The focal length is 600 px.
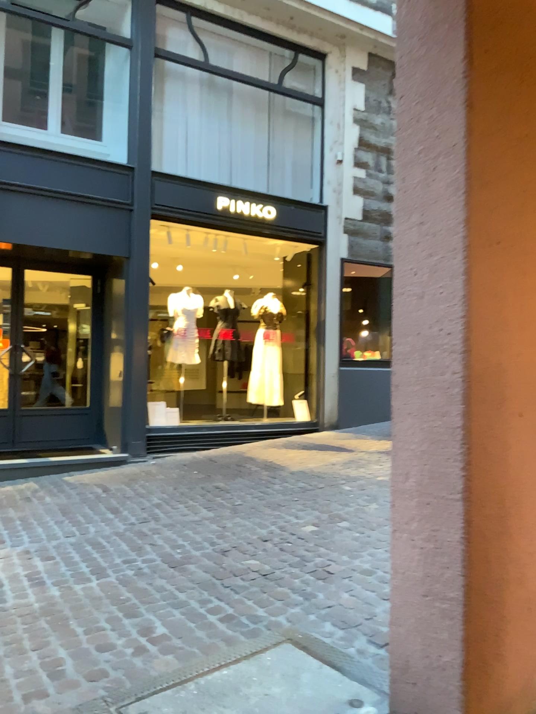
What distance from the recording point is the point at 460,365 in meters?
1.73

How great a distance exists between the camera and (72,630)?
8.60 feet

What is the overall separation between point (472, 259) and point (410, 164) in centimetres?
38

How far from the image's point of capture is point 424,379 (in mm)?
1826

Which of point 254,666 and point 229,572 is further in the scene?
point 229,572

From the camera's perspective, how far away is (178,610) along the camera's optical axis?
2762 millimetres

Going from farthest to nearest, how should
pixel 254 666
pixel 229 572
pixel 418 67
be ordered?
pixel 229 572, pixel 254 666, pixel 418 67

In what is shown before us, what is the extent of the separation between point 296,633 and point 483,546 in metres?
1.09

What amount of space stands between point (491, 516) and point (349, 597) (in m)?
1.28

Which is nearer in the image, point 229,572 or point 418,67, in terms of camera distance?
point 418,67

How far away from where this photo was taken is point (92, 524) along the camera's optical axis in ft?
14.0

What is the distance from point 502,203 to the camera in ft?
5.89

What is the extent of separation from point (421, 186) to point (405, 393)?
0.65 meters

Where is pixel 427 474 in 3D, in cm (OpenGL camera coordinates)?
(48, -38, -181)

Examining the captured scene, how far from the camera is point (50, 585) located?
3.15m

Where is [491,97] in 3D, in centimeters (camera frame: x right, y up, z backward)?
(68, 76, -181)

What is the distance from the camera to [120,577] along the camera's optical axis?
10.5 feet

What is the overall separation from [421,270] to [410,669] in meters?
1.22

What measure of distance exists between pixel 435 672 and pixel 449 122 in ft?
5.37

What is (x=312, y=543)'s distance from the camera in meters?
3.58

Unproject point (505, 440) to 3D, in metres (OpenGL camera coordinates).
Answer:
(0.70, -0.27, -1.74)

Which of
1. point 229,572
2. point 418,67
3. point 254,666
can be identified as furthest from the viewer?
point 229,572
